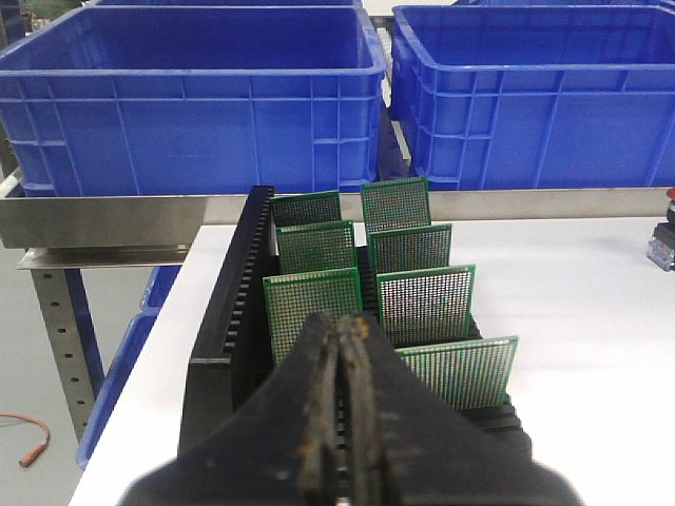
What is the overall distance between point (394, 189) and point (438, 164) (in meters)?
0.165

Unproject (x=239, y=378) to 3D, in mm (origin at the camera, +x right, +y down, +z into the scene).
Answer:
(-52, 79, 274)

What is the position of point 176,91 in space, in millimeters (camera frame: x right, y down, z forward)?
(-167, -143, 537)

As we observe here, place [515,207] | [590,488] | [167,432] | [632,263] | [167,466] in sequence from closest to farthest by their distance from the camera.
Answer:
[167,466], [590,488], [167,432], [632,263], [515,207]

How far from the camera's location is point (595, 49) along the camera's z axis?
0.840 metres

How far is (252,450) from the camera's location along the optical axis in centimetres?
6.6

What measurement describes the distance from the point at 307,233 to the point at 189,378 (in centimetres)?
16.3

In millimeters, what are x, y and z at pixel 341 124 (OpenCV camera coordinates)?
(3, -115, 569)

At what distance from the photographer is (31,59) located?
62.0 centimetres

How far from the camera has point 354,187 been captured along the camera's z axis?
2.007 feet

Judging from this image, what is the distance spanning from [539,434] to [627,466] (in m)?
0.050

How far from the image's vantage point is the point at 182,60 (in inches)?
32.43

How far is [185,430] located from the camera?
259 mm

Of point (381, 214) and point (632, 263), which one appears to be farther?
point (632, 263)

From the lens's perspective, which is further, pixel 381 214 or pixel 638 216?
pixel 638 216

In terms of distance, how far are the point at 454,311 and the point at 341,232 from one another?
0.340ft

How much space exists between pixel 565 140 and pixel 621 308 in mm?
220

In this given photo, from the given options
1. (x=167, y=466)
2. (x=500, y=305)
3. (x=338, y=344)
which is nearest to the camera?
(x=167, y=466)

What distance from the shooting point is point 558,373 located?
1.250 feet

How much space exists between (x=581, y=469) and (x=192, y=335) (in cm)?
29.1

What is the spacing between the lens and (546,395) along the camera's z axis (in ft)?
1.185

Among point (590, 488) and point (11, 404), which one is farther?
point (11, 404)

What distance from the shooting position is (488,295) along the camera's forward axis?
0.476m
